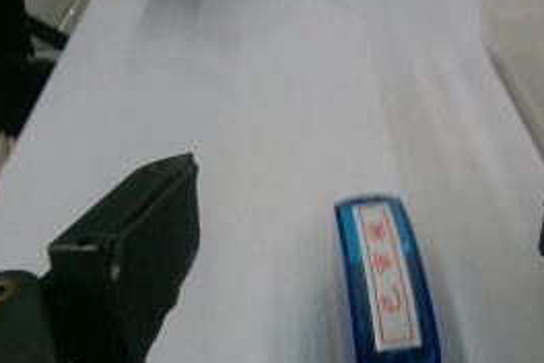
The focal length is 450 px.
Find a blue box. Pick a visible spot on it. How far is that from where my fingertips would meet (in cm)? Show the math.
Where the fingertips would meet: at (360, 182), depth ≈ 11.2 cm
Blue box: at (396, 347), depth ≈ 9.7 cm
Ahead = object depth - fingertip depth = 9.7 - 11.2 = -1.5 cm
Right of the fingertips ≈ 0.7 cm
Down from the fingertips ≈ 3.5 cm
Straight-line distance = √(ahead² + right² + down²) = √((-1.5)² + 0.7² + 3.5²) = 3.9 cm
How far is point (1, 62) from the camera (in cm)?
32.8
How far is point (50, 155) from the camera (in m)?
0.217
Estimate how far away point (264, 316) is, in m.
0.160
